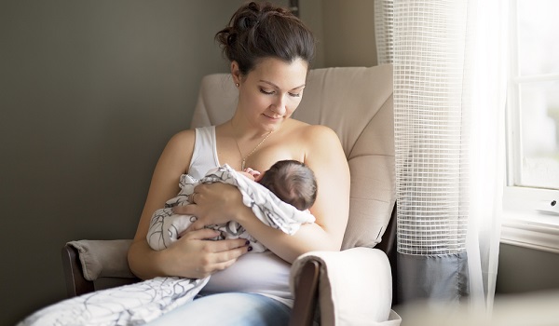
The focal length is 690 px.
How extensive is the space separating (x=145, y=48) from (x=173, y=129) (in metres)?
0.35

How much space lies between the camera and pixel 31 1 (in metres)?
2.59

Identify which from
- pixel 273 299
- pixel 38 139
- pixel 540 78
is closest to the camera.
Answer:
pixel 273 299

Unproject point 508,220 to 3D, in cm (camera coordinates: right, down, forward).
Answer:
(69, 17, 206)

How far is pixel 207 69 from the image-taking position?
2.92 meters

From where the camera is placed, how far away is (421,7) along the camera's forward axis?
1.91 metres

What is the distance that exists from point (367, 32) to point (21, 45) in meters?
1.31

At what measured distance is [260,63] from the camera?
1901 mm

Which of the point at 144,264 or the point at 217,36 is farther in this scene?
the point at 217,36

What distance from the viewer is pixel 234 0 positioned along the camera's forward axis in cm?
292

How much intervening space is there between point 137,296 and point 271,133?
2.25 feet

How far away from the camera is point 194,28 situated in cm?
286

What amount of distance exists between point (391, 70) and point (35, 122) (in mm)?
1385

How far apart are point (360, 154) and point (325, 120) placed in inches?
8.1

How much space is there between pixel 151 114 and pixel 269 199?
1.30m

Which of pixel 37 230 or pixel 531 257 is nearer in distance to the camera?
pixel 531 257

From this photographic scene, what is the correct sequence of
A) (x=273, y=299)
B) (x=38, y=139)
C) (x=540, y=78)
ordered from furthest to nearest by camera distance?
(x=38, y=139) → (x=540, y=78) → (x=273, y=299)

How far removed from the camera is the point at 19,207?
2.63 meters

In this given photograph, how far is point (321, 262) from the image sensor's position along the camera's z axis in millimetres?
1527

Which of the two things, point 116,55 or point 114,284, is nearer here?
point 114,284

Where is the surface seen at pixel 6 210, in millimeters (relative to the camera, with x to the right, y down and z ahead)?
(-1037, 179, 2609)

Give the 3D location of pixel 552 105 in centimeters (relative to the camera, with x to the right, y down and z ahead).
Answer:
(85, -18, 212)

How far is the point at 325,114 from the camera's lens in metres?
2.27
